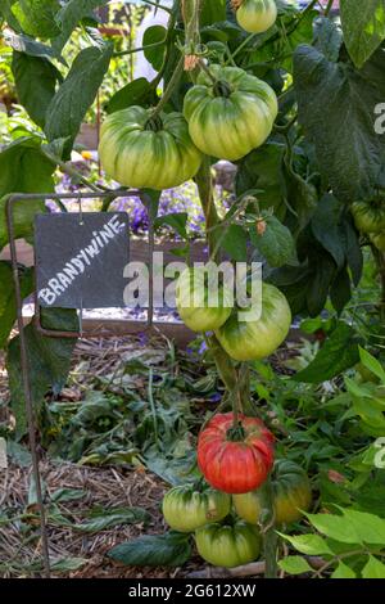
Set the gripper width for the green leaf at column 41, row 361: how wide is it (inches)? It measures about 3 in.
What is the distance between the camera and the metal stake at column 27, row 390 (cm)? I'd say 160 cm.
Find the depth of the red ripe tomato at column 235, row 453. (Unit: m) The depth is 1.54 m.
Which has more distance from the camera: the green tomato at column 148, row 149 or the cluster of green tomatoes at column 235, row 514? The cluster of green tomatoes is further away.
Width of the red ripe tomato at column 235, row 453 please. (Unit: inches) 4 in, roughly.
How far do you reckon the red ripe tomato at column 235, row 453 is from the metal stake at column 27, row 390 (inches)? My estimate is 10 in.
